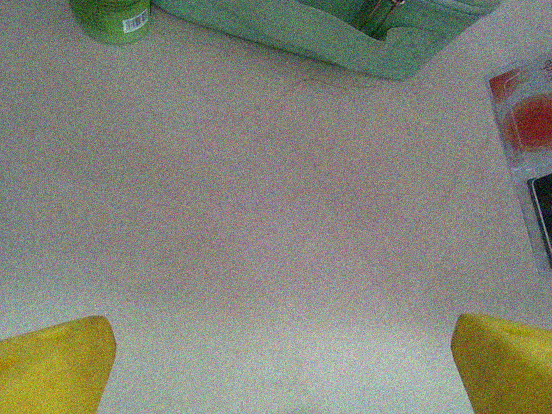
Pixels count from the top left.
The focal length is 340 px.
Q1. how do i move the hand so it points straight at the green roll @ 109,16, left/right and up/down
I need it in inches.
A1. 4.1 inches left, 3.4 inches up.

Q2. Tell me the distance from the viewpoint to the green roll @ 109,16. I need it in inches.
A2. Roughly 8.0 inches.

